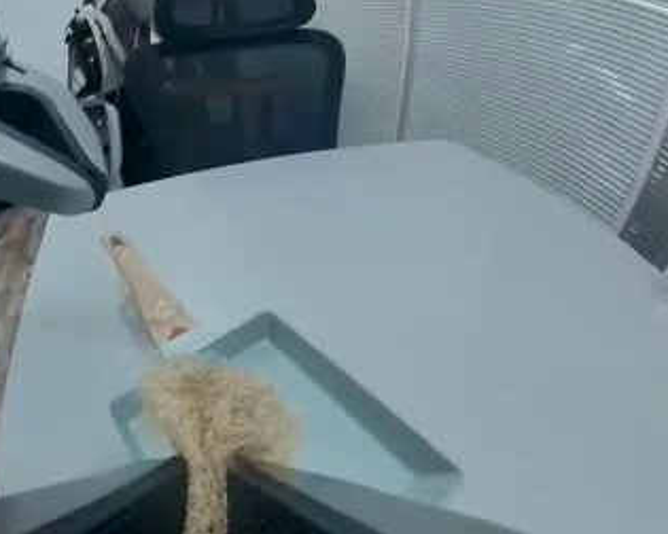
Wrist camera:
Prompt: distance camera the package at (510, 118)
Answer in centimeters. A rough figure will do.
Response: not in this picture

Prompt: Give a pixel on the pan, and its distance along the optical axis in centimeters.
Response: (348, 407), 23 centimetres

Prompt: I want the one farther from the camera, the spot at pixel (295, 30) or the spot at pixel (102, 185).
Response: the spot at pixel (295, 30)

Prompt: Which lies at a shorter distance from the camera: the spot at pixel (85, 412) or the spot at pixel (319, 270)?
Response: the spot at pixel (85, 412)

